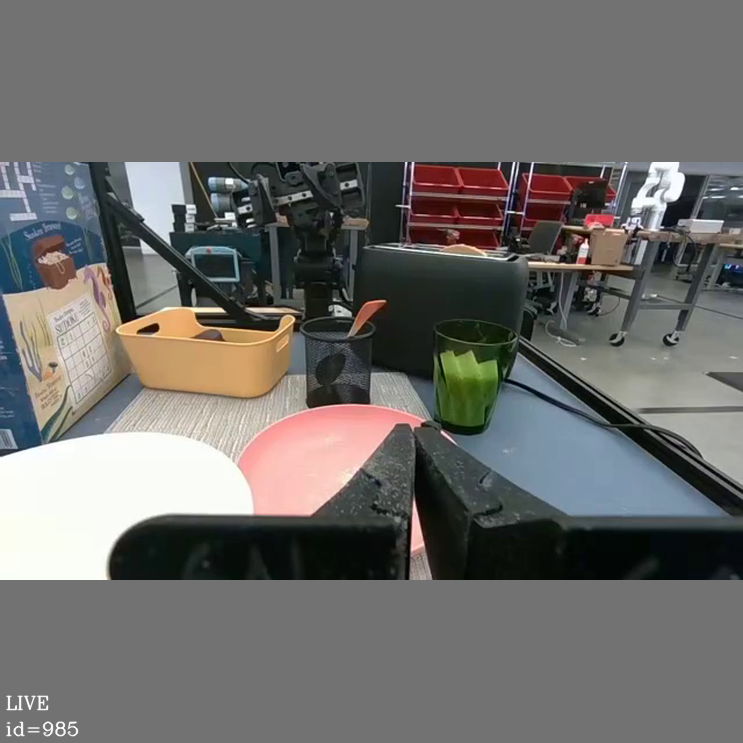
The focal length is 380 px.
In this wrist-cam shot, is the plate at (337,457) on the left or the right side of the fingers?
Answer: left
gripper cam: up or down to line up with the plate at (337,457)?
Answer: down
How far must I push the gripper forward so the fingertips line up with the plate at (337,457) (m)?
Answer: 0.229
